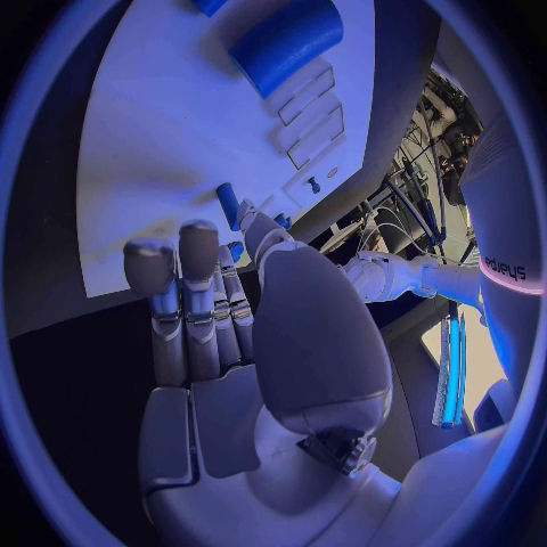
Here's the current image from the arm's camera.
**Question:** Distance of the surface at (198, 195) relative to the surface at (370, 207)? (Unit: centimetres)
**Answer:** approx. 138.3 centimetres

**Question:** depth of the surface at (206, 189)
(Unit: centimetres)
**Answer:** approx. 13.8 centimetres

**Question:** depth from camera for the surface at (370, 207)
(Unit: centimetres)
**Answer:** approx. 108.9 centimetres

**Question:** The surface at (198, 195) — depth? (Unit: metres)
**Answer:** approx. 0.138 metres

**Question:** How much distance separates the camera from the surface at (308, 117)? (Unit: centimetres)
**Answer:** approx. 10.6 centimetres

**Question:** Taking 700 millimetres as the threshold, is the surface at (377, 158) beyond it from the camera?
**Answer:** no

